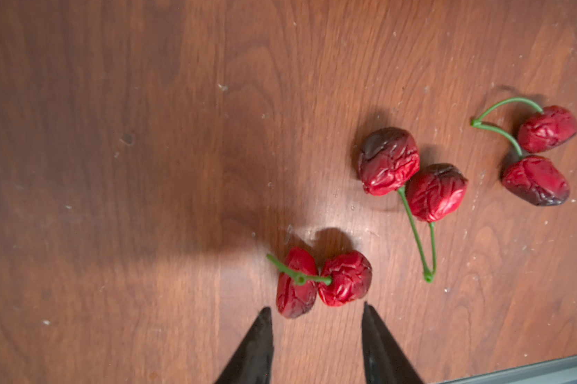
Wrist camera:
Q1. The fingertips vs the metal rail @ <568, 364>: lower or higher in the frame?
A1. higher

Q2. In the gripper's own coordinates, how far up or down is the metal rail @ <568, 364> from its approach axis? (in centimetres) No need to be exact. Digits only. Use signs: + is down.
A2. +19

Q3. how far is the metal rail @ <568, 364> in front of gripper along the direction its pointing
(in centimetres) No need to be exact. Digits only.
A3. 8

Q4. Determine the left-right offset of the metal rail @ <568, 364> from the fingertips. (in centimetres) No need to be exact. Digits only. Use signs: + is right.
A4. +27

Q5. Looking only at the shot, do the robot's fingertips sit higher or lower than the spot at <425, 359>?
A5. higher

